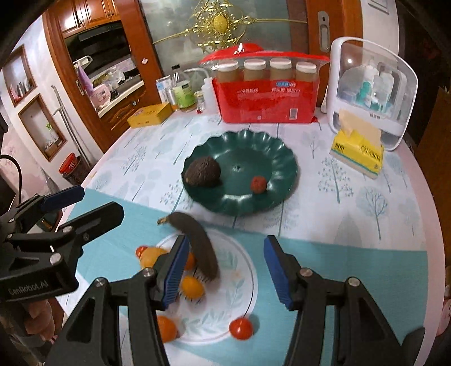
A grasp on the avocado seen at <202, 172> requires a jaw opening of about 69 millimeters.
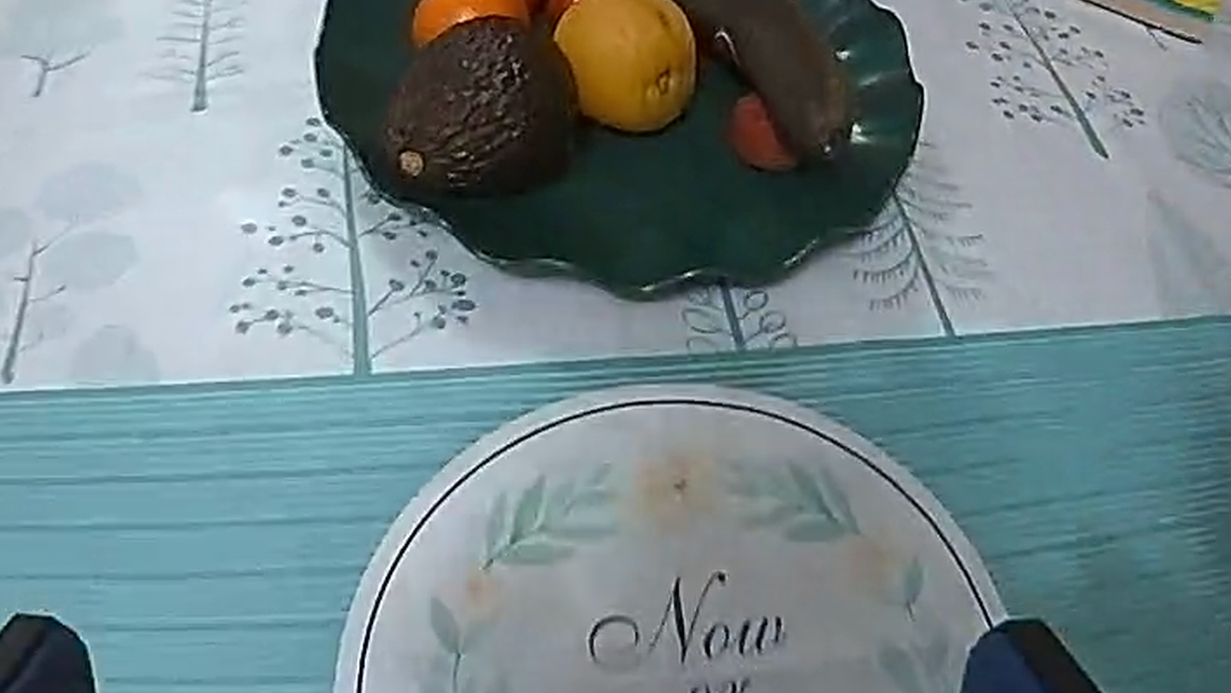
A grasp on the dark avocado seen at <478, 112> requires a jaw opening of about 64 millimeters.
